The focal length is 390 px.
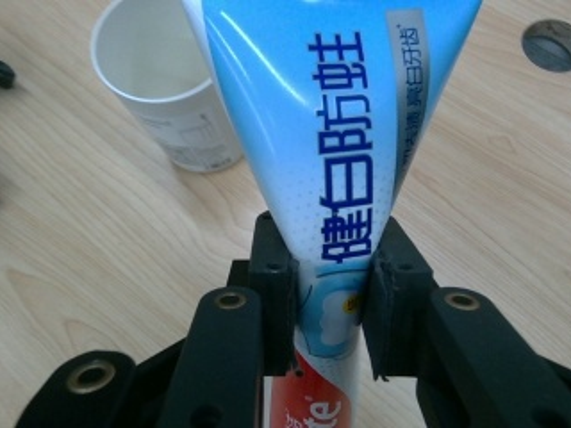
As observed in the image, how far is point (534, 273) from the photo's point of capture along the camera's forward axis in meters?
0.248

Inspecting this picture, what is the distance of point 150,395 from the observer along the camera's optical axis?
63 mm

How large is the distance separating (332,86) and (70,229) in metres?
0.260

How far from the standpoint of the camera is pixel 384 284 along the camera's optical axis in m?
0.077

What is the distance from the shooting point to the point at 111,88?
189 millimetres

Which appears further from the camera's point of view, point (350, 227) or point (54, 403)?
point (350, 227)

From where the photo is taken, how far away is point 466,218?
10.26 inches

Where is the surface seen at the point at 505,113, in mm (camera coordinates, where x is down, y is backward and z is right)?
(-74, -283, 163)

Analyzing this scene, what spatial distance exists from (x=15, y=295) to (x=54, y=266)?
3.0 cm

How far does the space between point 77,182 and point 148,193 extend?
5.4 centimetres

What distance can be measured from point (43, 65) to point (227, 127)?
0.626ft

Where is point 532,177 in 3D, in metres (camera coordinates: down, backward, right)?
(-0.026, -0.267, 0.172)

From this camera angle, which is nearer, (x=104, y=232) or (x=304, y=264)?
(x=304, y=264)

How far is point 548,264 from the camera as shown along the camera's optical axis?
9.79 inches

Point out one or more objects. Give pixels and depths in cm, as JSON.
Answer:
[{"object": "toothpaste tube", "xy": [331, 161], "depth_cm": 7.0}]

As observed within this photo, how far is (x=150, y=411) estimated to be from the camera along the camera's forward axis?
6.1cm

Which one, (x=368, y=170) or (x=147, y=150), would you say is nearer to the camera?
(x=368, y=170)

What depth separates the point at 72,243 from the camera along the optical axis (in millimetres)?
266
